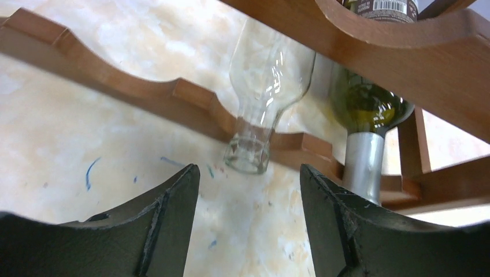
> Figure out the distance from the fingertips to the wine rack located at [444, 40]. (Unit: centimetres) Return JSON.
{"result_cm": 10.8}
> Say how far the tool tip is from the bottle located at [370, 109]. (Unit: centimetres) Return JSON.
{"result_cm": 12.2}
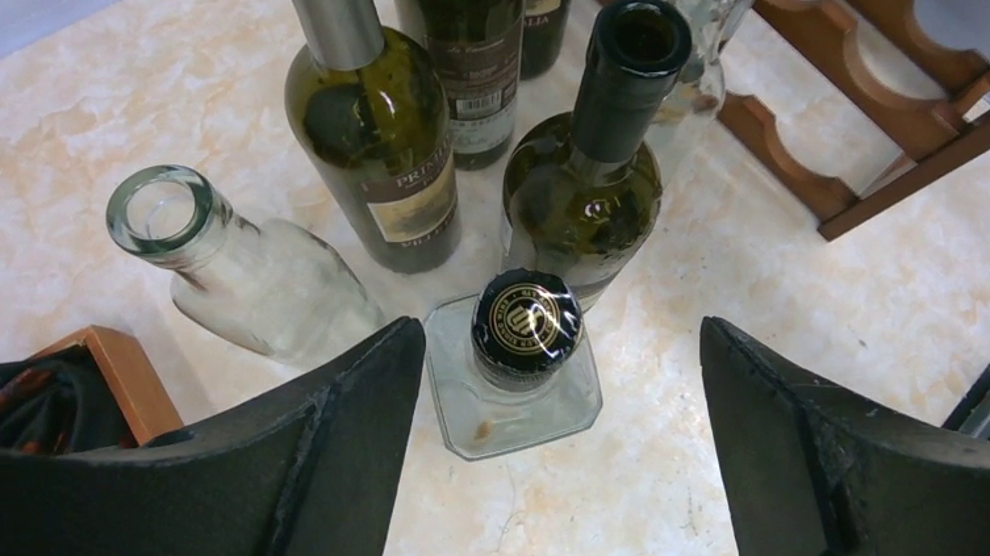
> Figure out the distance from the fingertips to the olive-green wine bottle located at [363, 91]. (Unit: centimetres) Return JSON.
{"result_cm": 14.7}
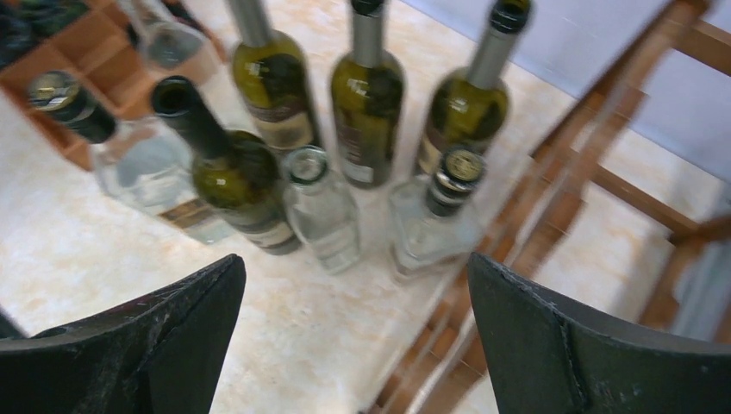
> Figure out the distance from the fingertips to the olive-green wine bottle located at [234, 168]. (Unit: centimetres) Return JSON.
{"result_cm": 17.4}
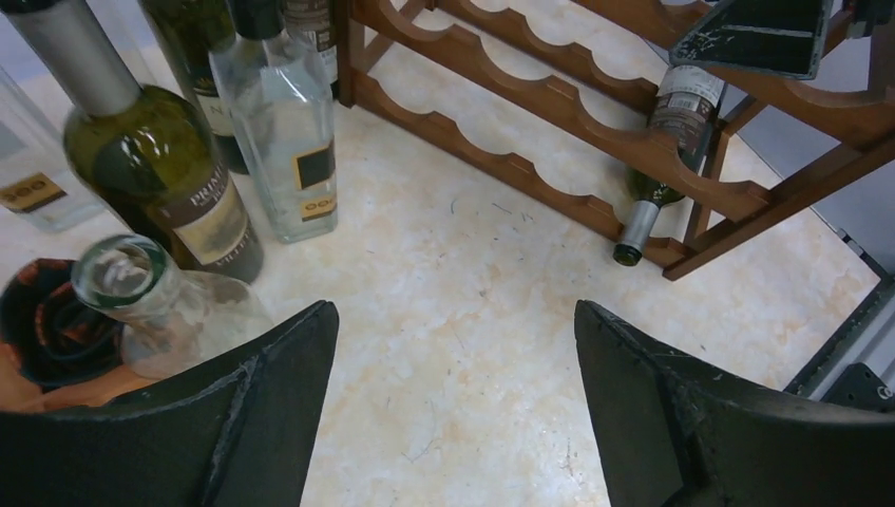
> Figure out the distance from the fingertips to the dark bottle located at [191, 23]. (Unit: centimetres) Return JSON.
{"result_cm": 29.3}
